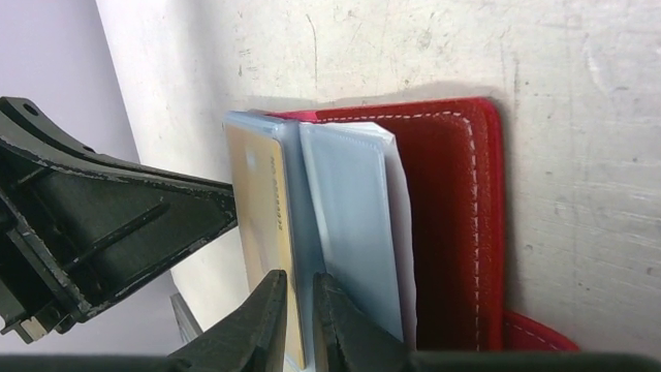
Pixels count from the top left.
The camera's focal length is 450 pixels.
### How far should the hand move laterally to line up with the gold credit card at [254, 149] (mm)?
Left by 15 millimeters

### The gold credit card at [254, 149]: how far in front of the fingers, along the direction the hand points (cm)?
About 3.8 centimeters

